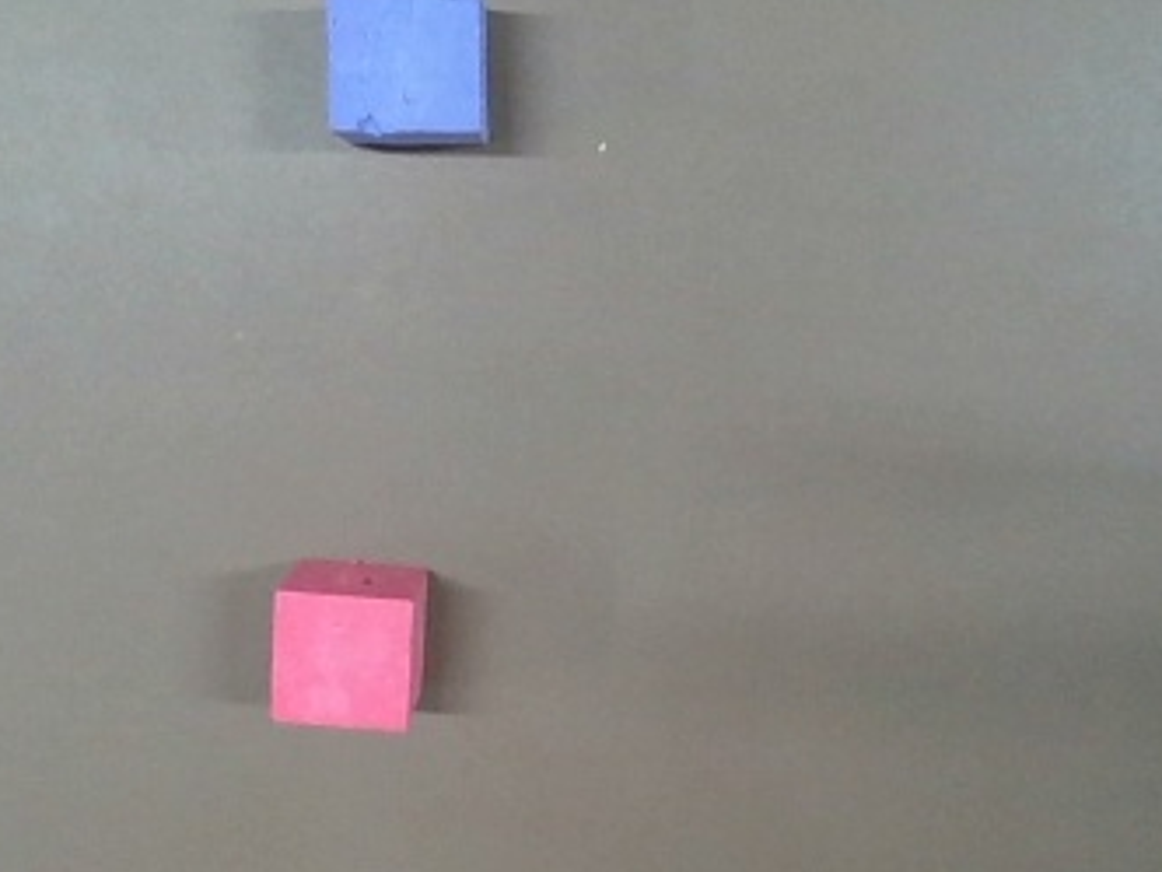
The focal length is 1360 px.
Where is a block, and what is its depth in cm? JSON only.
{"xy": [407, 40], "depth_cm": 53.7}
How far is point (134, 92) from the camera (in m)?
0.599
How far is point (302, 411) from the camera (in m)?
0.623
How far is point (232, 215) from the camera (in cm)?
60.8
